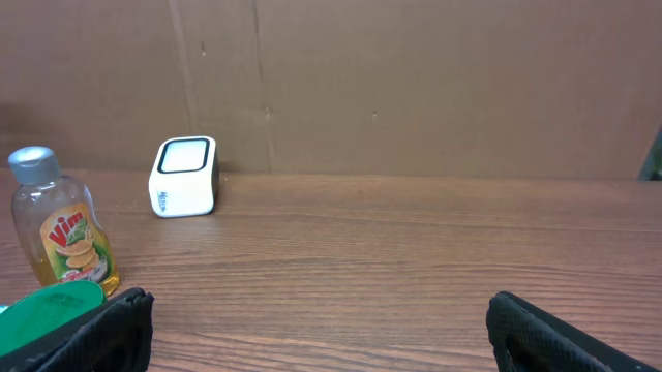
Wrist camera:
Operator: between the point at [30, 34] and the point at [510, 350] which is further from camera
Robot: The point at [30, 34].
Operator: Could you work out the distance between the point at [295, 82] and the point at [20, 128] in inches?
Robot: 22.9 inches.
Operator: How far away does the point at [295, 82] sit from the point where this was shot in inches?
Robot: 22.8 inches.
Operator: How far is it from the point at [30, 34] over to the point at [481, 171] in inches?
Robot: 33.4 inches.
Operator: Checking: how far is the point at [510, 350] from the point at [457, 127] in inches?
Robot: 21.7 inches.
